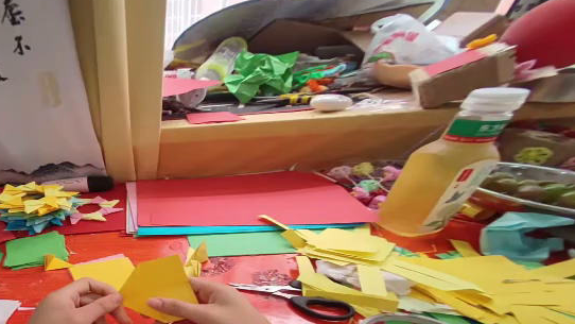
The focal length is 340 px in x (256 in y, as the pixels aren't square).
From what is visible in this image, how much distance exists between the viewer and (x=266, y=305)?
1.079ft

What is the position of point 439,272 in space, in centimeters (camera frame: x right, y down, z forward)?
(14.5, 14.7, 41.2)

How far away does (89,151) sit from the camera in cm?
51.2

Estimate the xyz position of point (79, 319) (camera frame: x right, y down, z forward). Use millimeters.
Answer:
(-137, 147, 194)

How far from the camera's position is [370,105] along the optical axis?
71.8cm

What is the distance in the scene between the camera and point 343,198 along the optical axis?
59.6 cm

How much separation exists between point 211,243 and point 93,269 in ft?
0.528

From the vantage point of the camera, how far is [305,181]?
2.181 ft

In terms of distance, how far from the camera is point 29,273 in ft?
0.963

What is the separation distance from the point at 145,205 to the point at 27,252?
209 mm

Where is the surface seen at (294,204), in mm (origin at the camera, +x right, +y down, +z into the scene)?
(16, 79, 556)

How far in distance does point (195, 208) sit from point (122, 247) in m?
0.146

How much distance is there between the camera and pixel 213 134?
1.936ft

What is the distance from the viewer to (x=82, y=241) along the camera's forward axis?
38.3cm

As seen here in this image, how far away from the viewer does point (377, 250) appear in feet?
1.429
